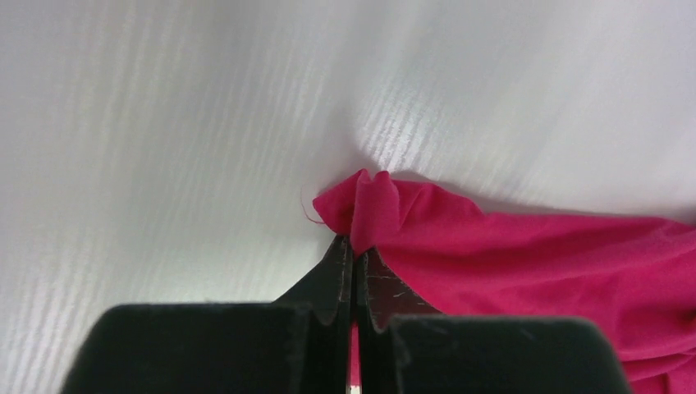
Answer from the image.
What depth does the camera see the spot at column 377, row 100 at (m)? 0.131 m
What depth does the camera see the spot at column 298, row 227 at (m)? 0.148 m
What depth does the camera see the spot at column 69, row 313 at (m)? 0.144 m
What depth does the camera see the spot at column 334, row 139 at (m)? 0.135 m
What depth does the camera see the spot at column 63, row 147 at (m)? 0.117 m
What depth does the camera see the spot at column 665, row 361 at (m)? 0.206 m
